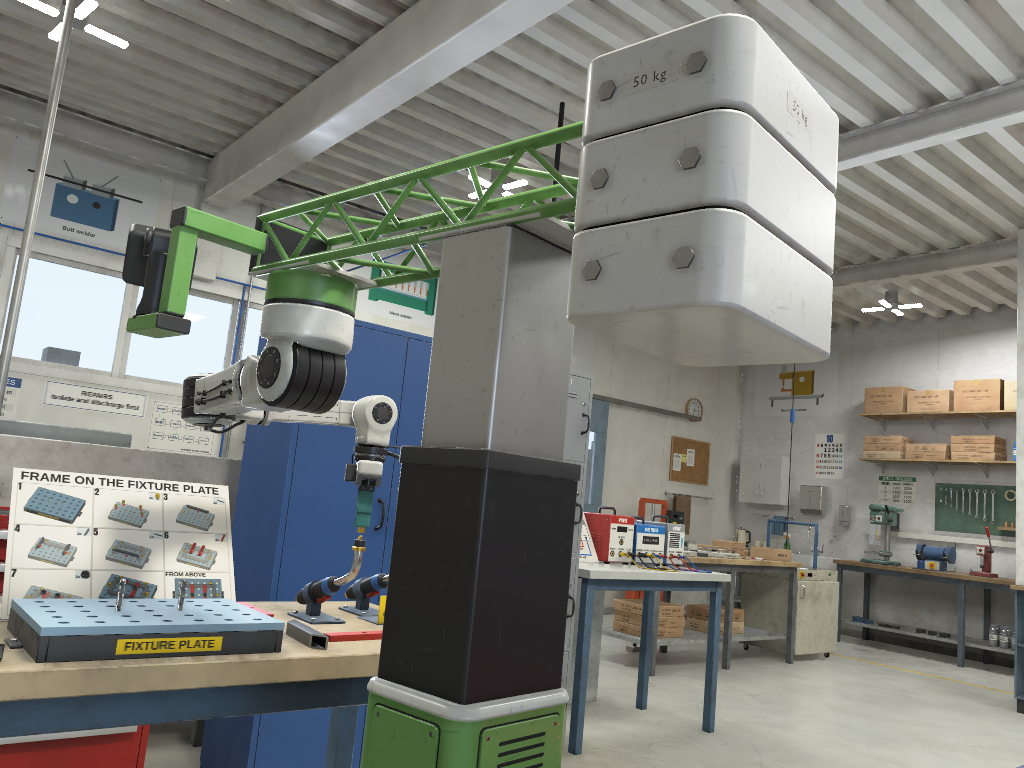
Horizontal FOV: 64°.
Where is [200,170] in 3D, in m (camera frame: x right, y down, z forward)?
(-2.475, -1.696, 6.476)

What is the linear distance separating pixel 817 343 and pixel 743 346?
0.236ft

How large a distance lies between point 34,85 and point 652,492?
7.271m

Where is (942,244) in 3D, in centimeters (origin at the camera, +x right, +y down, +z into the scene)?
(362.1, -117.3, 685.5)

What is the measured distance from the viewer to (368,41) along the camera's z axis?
4526 millimetres

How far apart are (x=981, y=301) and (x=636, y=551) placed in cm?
589.5

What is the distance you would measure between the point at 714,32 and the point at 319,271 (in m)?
0.707

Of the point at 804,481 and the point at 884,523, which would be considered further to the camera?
the point at 804,481

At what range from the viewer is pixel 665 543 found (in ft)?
15.711

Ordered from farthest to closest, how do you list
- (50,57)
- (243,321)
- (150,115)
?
(243,321), (150,115), (50,57)

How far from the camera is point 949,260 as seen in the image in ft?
22.807

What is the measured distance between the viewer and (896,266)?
7306mm

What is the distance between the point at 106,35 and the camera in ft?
14.568

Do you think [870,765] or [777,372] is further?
[777,372]

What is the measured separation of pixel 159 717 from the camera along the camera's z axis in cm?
126.2

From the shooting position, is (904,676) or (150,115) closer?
(150,115)

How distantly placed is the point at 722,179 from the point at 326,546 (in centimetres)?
266.0

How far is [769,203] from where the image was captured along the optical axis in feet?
2.417

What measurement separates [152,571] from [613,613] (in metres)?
8.115

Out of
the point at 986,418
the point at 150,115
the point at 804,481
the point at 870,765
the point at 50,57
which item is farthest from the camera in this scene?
the point at 804,481

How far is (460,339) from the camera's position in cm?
95.2

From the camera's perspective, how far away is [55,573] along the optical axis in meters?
1.511

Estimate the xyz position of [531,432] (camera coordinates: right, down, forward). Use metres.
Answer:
(0.023, 0.057, 0.951)
